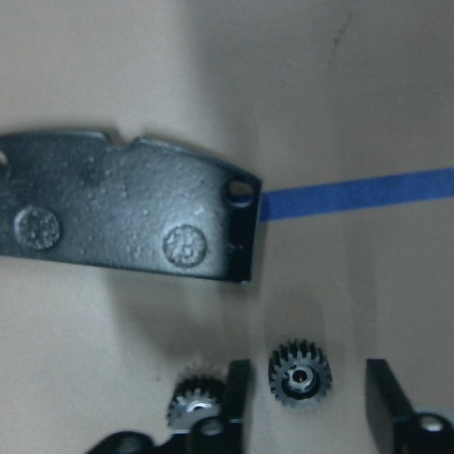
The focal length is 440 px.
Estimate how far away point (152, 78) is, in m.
0.14
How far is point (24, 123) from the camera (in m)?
0.14
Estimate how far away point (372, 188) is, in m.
0.15
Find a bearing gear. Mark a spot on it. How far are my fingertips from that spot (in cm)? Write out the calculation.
Where the fingertips would meet: pixel (308, 386), depth ~ 16.0 cm
Bearing gear: pixel (300, 369), depth ~ 15.3 cm
Ahead = object depth - fingertip depth = 15.3 - 16.0 = -0.7 cm
Right of the fingertips ~ -0.3 cm
Down from the fingertips ~ -0.8 cm
Distance = sqrt(ahead**2 + right**2 + down**2) = sqrt((-0.7)**2 + (-0.3)**2 + (-0.8)**2) = 1.1 cm
